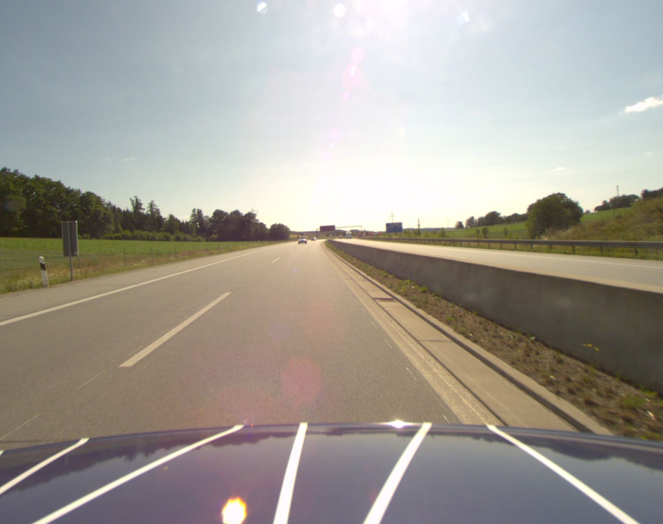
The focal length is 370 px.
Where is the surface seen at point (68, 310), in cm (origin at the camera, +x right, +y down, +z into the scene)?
(-651, 120, 855)

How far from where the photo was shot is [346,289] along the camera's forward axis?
1116cm

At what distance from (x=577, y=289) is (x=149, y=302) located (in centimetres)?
1099

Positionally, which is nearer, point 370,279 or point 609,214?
point 370,279

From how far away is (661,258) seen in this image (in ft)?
55.2

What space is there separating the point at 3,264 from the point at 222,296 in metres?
35.6

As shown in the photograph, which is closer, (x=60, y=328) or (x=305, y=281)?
(x=60, y=328)

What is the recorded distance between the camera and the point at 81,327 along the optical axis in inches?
271

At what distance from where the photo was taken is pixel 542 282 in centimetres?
1098

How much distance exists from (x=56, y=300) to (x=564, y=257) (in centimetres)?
2282

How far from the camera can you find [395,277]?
41.2 feet

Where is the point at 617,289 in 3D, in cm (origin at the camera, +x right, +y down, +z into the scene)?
(686, 64, 953)

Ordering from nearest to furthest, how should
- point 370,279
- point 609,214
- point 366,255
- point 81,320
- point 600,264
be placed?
point 81,320 → point 370,279 → point 600,264 → point 366,255 → point 609,214

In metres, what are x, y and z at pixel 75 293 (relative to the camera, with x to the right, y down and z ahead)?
(-8.41, 1.02, 11.33)

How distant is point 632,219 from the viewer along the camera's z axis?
25001mm

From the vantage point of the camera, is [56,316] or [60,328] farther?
[56,316]

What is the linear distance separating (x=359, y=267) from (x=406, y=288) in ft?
23.8

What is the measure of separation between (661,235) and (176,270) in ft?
88.6

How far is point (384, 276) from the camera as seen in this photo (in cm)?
1325

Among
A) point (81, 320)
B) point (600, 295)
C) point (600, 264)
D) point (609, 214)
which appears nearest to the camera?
point (81, 320)

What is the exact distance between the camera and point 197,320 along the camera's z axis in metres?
7.37

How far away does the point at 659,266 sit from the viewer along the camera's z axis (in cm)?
1511

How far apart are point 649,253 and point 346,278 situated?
45.7 ft
